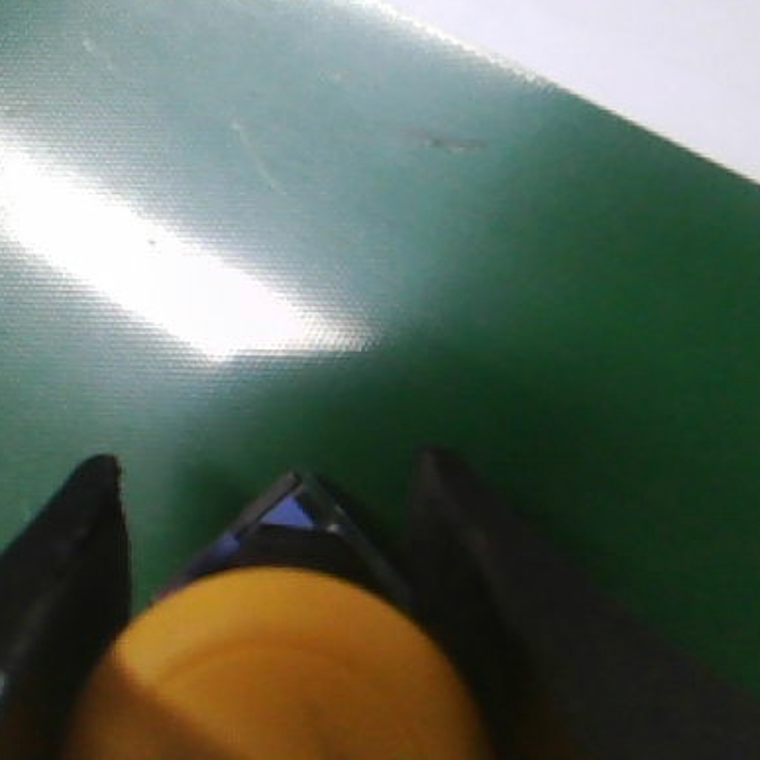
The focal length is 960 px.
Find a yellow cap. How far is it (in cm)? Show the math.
Pixel: (264, 662)
Endpoints: (101, 663), (448, 663)
Apparent size = 448 - 101 = 347 px
True size ~ 3.0 cm
Distance = focal length * true size / apparent size = 960 * 3.0 / 347 = 8.3 cm
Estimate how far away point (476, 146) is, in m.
0.161
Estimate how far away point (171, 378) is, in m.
0.160
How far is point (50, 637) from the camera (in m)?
0.077
